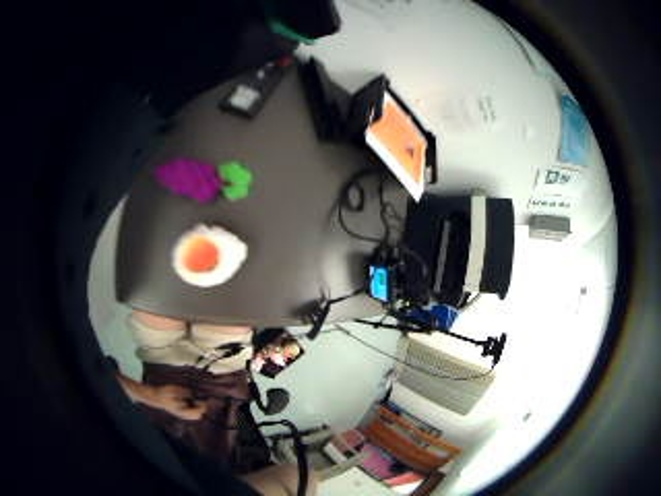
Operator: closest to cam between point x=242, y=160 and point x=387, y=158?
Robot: point x=242, y=160
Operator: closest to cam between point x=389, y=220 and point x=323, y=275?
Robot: point x=323, y=275
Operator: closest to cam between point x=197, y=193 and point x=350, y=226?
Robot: point x=197, y=193
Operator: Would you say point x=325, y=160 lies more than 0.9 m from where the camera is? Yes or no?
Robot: no
